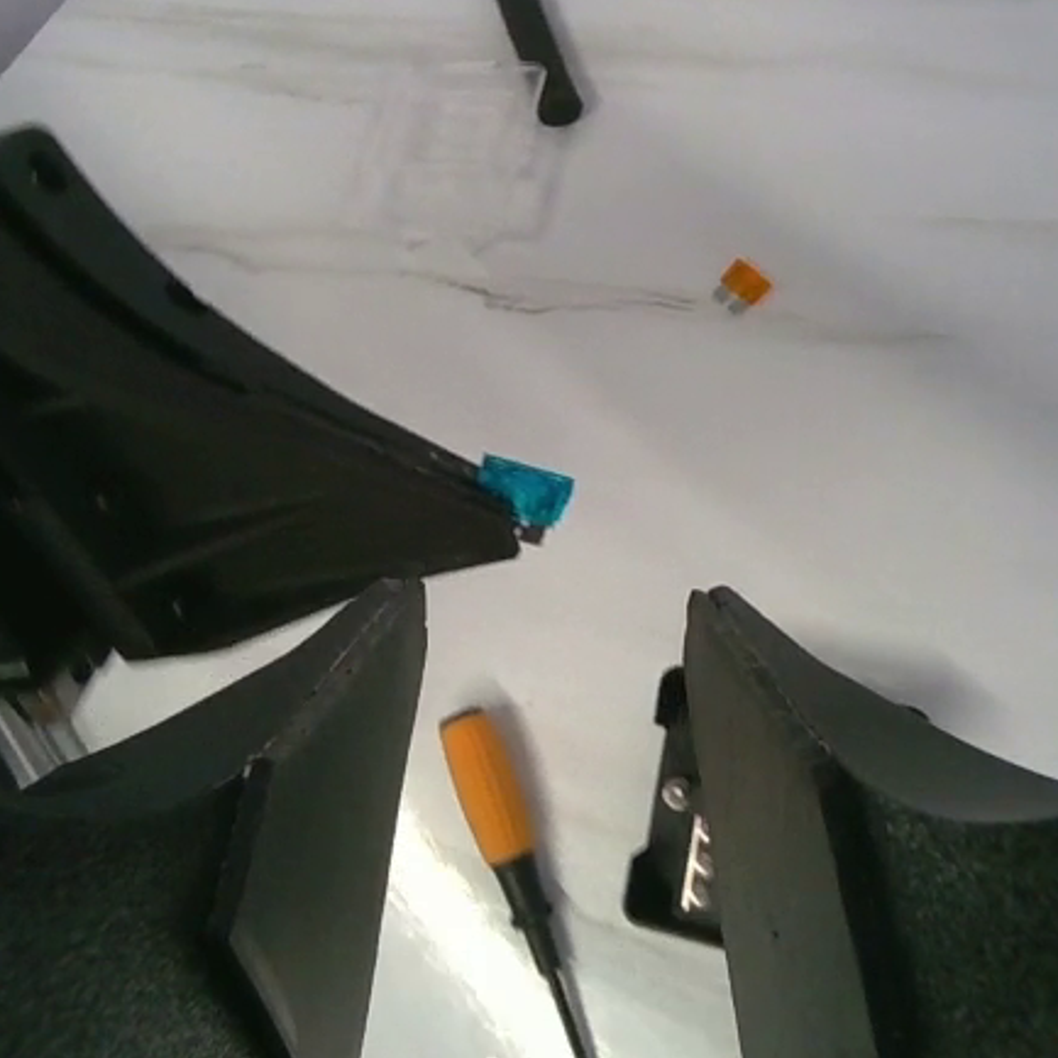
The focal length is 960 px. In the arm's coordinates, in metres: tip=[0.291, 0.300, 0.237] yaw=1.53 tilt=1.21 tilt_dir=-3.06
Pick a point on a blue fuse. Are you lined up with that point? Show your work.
Blue fuse: at (533, 492)
Spot straight below the gripper: (737, 715)
Gap right in the picture ≈ -0.012 m
Gap up in the picture ≈ 0.030 m
Picture right, in the arm's axes = (cos(yaw), sin(yaw)) = (cos(1.53), sin(1.53)) = (0.041, 0.999)
Picture up, in the arm's axes = (-sin(yaw), cos(yaw)) = (-0.999, 0.041)
Move = gap right · picture right + gap up · picture up = -0.012 · (0.041, 0.999) + 0.030 · (-0.999, 0.041) = (-0.030, -0.011) m
New position = tip + move = (0.291, 0.300) + (-0.030, -0.011) = (0.261, 0.289) m
Distance to move = √((-0.030)² + (-0.011)²) = 0.032 m
Lined up (within 0.02 m)? 0.032 ≥ 0.02, so no
